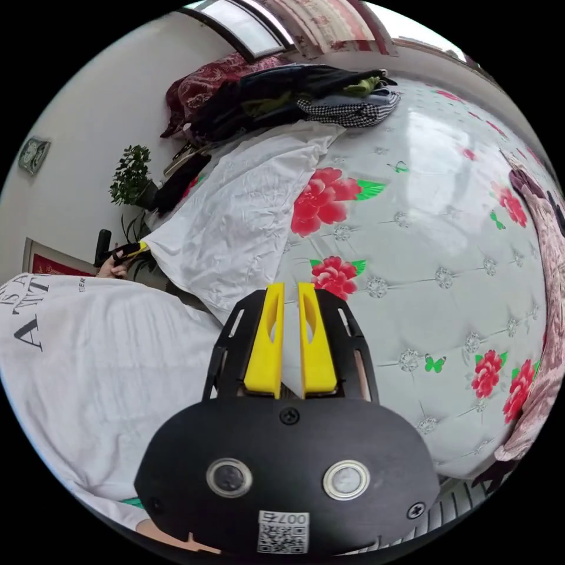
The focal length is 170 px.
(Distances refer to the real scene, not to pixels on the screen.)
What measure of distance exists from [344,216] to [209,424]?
1.078 feet

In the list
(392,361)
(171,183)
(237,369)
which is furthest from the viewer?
(171,183)

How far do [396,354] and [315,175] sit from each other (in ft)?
1.306

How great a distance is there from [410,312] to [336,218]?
0.206 meters

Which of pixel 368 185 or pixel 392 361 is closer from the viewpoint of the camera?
pixel 392 361

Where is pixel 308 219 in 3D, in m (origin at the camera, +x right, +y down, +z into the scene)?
(0.049, -0.138, 0.310)

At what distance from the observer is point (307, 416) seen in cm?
4.3

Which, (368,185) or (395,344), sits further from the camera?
(368,185)

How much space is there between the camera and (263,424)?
42mm

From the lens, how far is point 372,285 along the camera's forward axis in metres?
0.230

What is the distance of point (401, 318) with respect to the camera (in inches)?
7.89

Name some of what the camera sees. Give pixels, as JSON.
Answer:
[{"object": "pink garment", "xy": [555, 300]}, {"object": "bedspread", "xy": [442, 235]}, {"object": "potted plant", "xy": [133, 173]}]

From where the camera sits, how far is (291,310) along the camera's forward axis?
0.900 feet

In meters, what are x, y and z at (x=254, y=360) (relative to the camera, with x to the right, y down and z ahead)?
(-0.013, 0.032, 0.068)

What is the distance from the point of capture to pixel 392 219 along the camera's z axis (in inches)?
9.31

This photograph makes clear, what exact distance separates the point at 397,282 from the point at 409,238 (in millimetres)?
82

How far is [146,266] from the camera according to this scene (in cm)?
117.1

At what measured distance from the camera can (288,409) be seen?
4.6 cm
